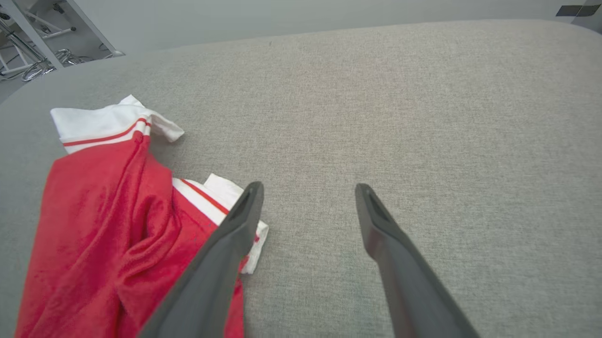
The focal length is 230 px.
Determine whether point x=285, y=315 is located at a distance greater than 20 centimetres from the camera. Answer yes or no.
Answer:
No
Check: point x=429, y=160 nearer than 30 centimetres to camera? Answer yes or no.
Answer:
Yes
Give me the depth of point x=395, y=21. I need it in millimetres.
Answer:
486 millimetres
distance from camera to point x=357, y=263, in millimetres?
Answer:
158 millimetres
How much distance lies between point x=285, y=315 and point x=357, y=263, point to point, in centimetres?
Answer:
5.9 centimetres
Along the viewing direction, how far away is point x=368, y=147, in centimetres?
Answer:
20.4 centimetres
